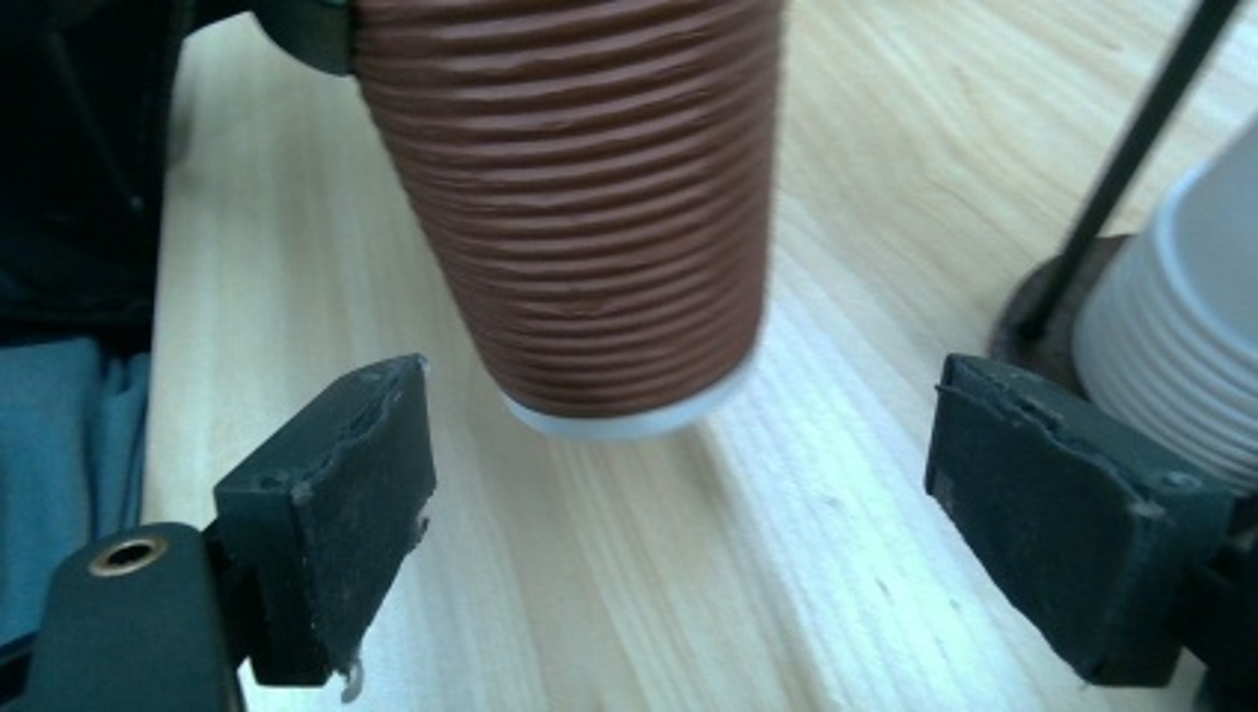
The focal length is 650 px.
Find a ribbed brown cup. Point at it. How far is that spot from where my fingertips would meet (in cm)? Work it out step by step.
Where the fingertips would meet: at (678, 393), depth ~ 11.2 cm
Ribbed brown cup: at (574, 114), depth ~ 8.4 cm
Forward = object depth - fingertip depth = 8.4 - 11.2 = -2.8 cm
Right of the fingertips ~ -1.6 cm
Down from the fingertips ~ -3.8 cm
Distance = sqrt(forward**2 + right**2 + down**2) = sqrt((-2.8)**2 + (-1.6)**2 + (-3.8)**2) = 5.0 cm
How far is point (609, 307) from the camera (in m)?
0.106
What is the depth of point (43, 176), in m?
0.309
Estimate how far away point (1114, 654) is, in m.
0.066
